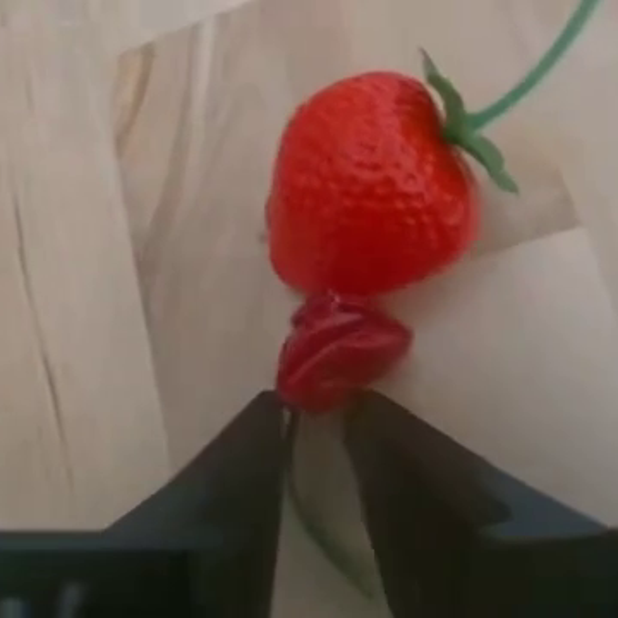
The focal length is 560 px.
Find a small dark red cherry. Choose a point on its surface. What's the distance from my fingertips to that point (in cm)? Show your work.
Where the fingertips would meet: pixel (328, 408), depth ≈ 10.9 cm
Small dark red cherry: pixel (339, 351), depth ≈ 8.7 cm
Ahead = object depth - fingertip depth = 8.7 - 10.9 = -2.2 cm
Right of the fingertips ≈ 0.0 cm
Down from the fingertips ≈ -1.3 cm
Total distance = √(ahead² + right² + down²) = √((-2.2)² + 0.0² + (-1.3)²) = 2.6 cm
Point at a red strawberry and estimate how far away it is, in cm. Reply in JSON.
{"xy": [375, 181], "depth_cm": 8.2}
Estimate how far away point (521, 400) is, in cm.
8.9
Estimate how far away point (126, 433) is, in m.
0.102
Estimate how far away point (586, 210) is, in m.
0.093
